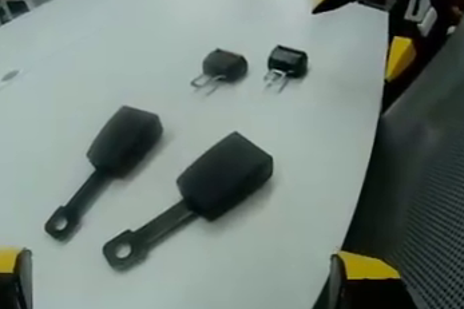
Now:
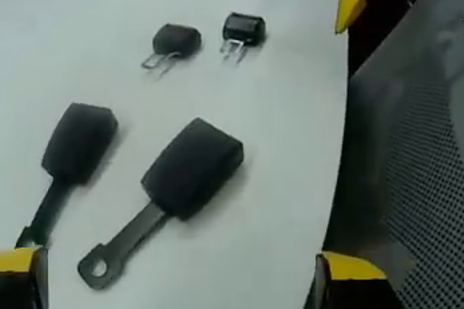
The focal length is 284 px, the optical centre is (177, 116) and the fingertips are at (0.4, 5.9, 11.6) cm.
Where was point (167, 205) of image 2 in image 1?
[197, 204]
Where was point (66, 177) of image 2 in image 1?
[107, 169]
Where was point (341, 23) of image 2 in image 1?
[390, 70]
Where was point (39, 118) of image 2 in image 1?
[86, 117]
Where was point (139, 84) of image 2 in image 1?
[187, 99]
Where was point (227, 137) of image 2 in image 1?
[260, 150]
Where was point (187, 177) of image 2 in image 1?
[218, 182]
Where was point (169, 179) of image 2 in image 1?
[201, 182]
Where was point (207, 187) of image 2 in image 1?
[236, 194]
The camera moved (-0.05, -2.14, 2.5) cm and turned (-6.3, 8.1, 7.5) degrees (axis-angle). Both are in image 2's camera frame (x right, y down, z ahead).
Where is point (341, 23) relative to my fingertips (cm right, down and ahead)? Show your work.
In image 1: (390, 70)
Lens distortion: too large to triangulate
Depth: about 24.6 cm
Right of the camera: about 16.9 cm
Down from the camera: about -9.6 cm
Offset = (right, down, depth) - fingertips = (16.9, -9.6, 24.6) - (0.4, 5.9, 11.6) = (16.5, -15.5, 13.0) cm
Is that point where the fingertips would close? no
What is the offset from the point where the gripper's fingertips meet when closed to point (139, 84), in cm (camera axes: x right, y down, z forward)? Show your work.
In image 1: (187, 99)
Lens distortion: small
Without the rotation = (187, 99) rotated by (6.3, -8.1, -7.5) degrees = (142, 69)
Parallax in y = 69 - 84 = -15 px
Pixels from centre = 69 - 116 = -47 px
Depth = (focal length * move down - pixels from centre * move ahead) / parallax = (284 * (-2.14) - (-47) * 2.5) / (-15) = (-607.76 - (-117.5)) / (-15) = -490.26 / (-15) = 32.7 cm
Right of the camera = (x - centre x) * depth / focal length = (139 - 177) * 32.7 / 284 = -4.4 cm
Down from the camera = (y - centre y) * depth / focal length = (84 - 116) * 32.7 / 284 = -3.7 cm
Offset = (right, down, depth) - fingertips = (-4.4, -3.7, 32.7) - (0.4, 5.9, 11.6) = (-4.8, -9.6, 21.1) cm
Is that point where the fingertips would close? no
